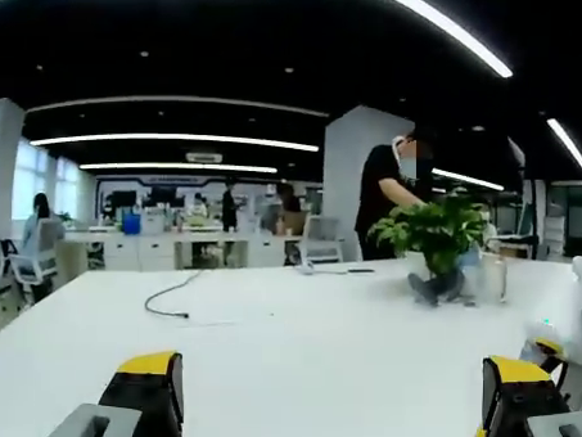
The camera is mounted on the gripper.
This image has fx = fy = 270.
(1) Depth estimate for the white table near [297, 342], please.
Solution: It's roughly 19 in from the lens.
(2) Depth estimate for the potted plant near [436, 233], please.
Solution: It's roughly 27 in from the lens.
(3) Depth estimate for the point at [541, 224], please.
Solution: It's roughly 139 in from the lens.
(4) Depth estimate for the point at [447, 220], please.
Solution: It's roughly 27 in from the lens.
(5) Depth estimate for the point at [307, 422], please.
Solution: It's roughly 10 in from the lens.
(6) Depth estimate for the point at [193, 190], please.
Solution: It's roughly 204 in from the lens.
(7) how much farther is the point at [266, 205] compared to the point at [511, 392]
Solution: Approximately 135 in.
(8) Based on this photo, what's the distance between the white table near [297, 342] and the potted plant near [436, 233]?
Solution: Looks like 20 in.
